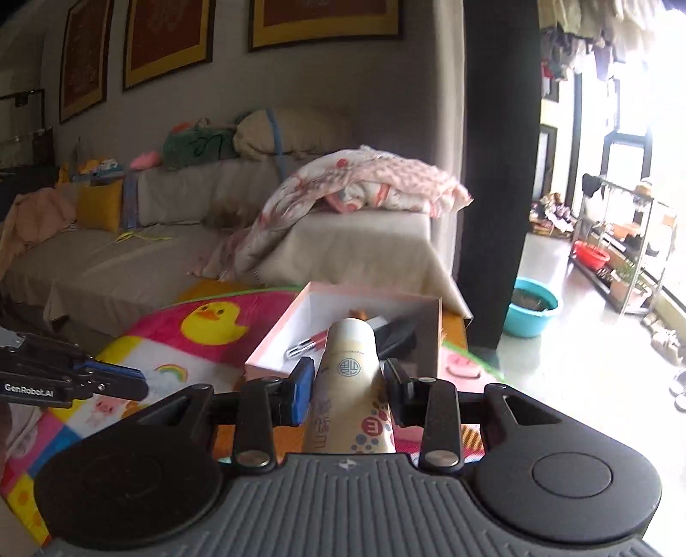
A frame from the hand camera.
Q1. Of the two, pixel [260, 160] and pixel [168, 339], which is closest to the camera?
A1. Pixel [168, 339]

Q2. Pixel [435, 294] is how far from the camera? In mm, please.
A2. 540mm

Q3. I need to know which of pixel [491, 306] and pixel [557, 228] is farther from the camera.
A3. Pixel [557, 228]

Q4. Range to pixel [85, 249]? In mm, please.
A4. 1070mm

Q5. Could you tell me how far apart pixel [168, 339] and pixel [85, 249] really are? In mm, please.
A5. 1123mm

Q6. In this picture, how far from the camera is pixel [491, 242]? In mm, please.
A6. 1023mm

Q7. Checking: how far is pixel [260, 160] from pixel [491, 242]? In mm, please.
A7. 910mm

